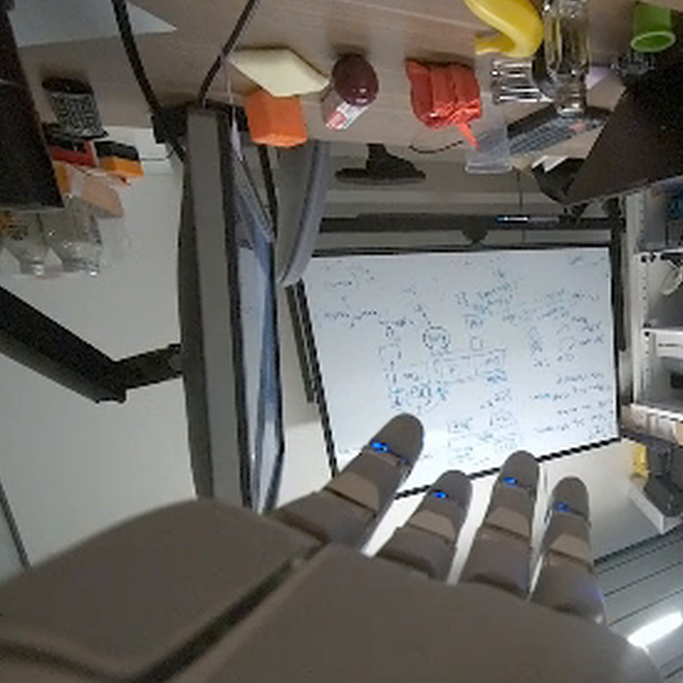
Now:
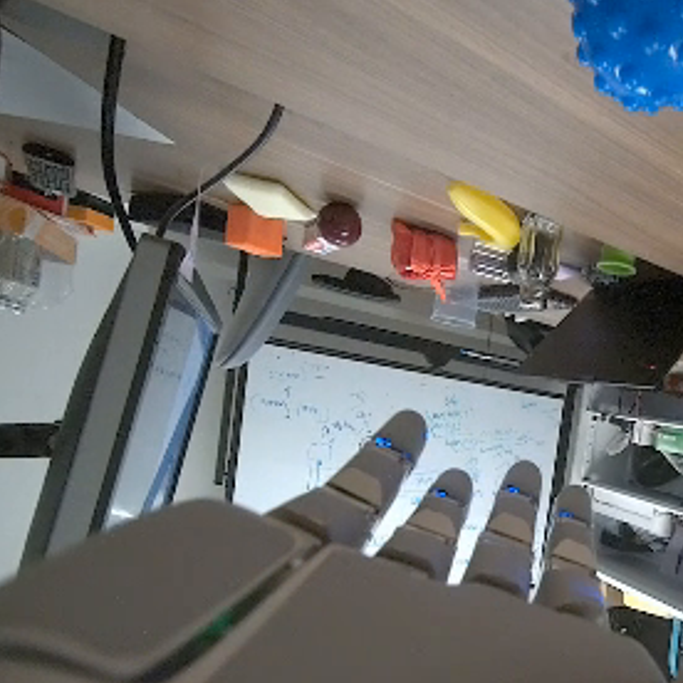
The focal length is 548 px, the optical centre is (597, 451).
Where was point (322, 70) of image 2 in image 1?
out of view
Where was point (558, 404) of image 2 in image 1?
[604, 253]
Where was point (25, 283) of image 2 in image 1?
[91, 242]
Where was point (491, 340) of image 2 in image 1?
[523, 201]
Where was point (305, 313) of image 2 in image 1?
[340, 216]
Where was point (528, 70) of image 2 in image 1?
out of view
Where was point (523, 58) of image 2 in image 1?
out of view
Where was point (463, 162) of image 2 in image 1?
out of view
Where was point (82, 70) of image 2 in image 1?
out of view
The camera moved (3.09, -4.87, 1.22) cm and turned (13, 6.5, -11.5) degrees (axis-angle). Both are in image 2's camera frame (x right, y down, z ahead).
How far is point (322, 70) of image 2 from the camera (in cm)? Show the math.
In image 1: out of view, so can't triangulate
Depth ~ 32.5 cm
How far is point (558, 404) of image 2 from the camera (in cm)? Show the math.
In image 1: (604, 253)
Lens distortion: small, but non-square pixels can throw off triangulation
Depth ~ 224.4 cm
